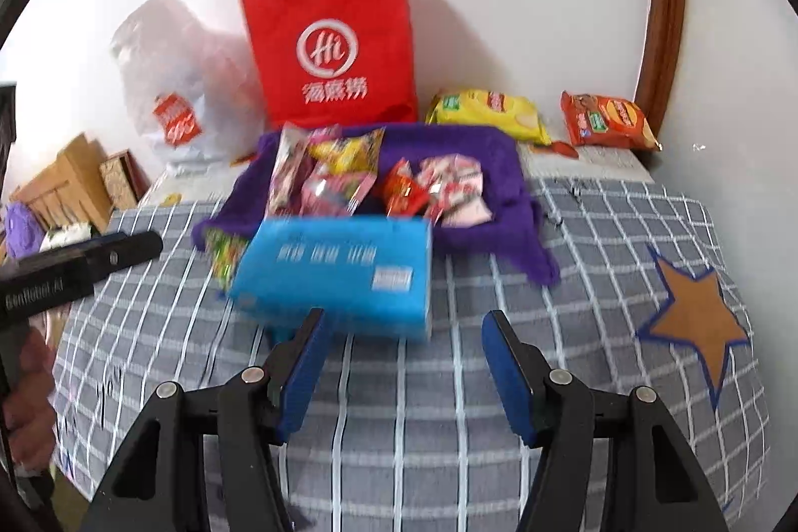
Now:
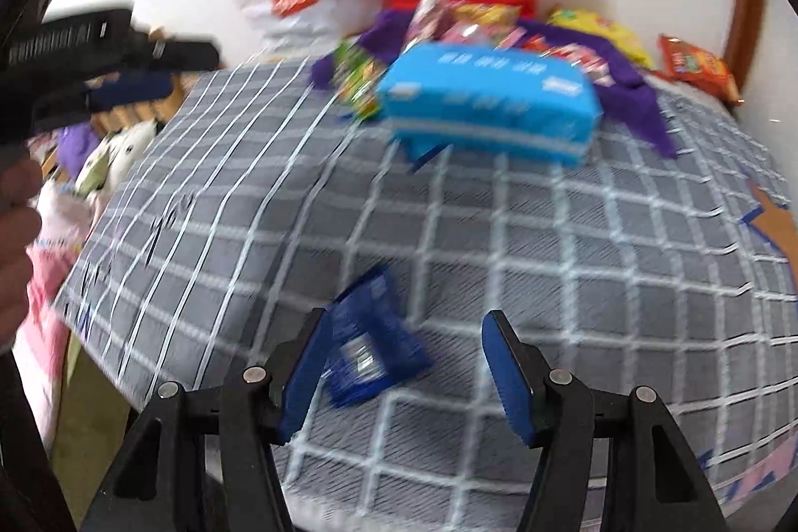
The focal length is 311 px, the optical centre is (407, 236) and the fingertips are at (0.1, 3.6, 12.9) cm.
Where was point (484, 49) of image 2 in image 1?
[327, 221]
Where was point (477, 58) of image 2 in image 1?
[312, 248]
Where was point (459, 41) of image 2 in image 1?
[310, 204]
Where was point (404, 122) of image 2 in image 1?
[258, 319]
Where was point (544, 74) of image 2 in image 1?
[375, 263]
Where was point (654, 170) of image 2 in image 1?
[521, 315]
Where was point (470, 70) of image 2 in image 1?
[304, 269]
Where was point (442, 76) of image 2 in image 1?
[278, 282]
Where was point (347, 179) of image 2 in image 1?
[226, 372]
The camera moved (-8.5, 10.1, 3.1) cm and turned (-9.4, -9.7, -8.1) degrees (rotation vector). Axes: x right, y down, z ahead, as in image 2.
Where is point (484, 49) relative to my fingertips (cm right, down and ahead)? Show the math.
Match in image 1: (327, 221)
Lens distortion: too large to triangulate
Depth by eye ≈ 21.8 cm
Right of the camera ≈ 6.4 cm
Down from the camera ≈ -15.5 cm
Offset = (right, down, depth) − fingertips = (6.4, -15.5, 21.8) − (0.1, 3.6, 12.9) = (6.3, -19.1, 8.9) cm
Between the fingers? no
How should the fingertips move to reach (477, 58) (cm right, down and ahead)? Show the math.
Match in image 1: (312, 248)
Lens distortion: too large to triangulate
Depth by eye ≈ 20.9 cm
Right of the camera ≈ 5.5 cm
Down from the camera ≈ -14.0 cm
Offset = (right, down, depth) − fingertips = (5.5, -14.0, 20.9) − (0.1, 3.6, 12.9) = (5.4, -17.6, 8.0) cm
Between the fingers? no
